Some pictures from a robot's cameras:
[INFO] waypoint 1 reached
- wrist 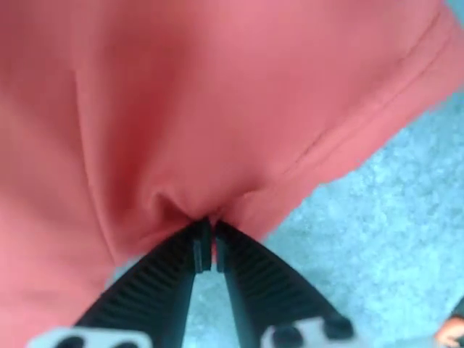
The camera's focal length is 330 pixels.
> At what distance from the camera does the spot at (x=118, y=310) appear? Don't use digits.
Nine centimetres
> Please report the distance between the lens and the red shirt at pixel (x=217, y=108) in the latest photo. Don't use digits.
Ten centimetres
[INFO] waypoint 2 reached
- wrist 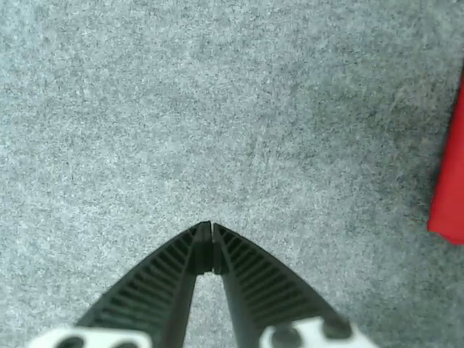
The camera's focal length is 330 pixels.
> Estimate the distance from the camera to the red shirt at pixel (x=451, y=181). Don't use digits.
Twenty-three centimetres
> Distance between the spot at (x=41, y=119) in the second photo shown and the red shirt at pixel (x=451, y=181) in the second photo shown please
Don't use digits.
Thirty-one centimetres
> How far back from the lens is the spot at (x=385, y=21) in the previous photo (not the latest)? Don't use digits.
Nine centimetres
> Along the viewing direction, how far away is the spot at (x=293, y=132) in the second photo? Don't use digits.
Twenty-five centimetres
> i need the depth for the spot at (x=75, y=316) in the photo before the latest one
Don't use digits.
Fourteen centimetres
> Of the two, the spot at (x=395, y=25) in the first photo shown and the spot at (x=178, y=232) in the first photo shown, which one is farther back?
The spot at (x=178, y=232) in the first photo shown
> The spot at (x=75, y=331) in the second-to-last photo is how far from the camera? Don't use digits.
Seven centimetres
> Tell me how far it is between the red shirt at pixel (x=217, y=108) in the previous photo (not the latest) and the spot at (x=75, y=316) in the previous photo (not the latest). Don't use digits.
Eleven centimetres
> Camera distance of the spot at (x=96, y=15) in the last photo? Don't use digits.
Twenty-five centimetres
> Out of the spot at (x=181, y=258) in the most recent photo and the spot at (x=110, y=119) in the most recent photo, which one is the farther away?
The spot at (x=110, y=119) in the most recent photo
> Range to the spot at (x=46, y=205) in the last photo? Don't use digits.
Twenty-seven centimetres
